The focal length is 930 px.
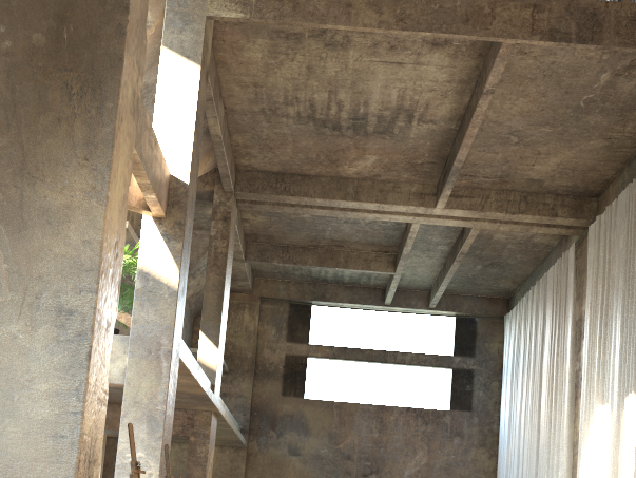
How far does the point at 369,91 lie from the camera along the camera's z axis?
1743 centimetres

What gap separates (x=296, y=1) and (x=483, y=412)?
18.2 metres

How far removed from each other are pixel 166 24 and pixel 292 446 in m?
17.5

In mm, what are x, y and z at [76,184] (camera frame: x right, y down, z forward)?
(-1586, -350, 6226)

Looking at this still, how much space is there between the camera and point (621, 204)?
19033 millimetres

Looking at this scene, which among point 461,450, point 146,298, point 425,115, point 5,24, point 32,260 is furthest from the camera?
point 461,450

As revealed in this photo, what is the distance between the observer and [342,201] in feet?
69.8

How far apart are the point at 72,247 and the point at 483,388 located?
24.8m

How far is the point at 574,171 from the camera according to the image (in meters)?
20.1

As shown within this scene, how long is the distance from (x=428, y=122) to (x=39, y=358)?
13.5 meters

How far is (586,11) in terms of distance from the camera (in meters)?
14.4

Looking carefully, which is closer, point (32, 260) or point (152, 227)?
point (32, 260)

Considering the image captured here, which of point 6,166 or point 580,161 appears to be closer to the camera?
point 6,166

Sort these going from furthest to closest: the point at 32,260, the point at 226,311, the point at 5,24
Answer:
the point at 226,311 > the point at 5,24 > the point at 32,260

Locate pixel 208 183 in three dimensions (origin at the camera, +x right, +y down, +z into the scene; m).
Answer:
(-2.47, -1.22, 21.37)

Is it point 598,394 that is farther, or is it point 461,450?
point 461,450

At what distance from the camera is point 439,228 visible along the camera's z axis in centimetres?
2418

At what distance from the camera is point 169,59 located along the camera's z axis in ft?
46.3

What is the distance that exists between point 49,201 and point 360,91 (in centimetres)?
1179

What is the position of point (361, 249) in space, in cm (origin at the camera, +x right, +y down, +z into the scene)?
(121, 32, 2641)

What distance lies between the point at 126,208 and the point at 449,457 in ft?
78.2

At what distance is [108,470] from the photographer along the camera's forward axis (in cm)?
2823

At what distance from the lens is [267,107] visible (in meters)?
18.4
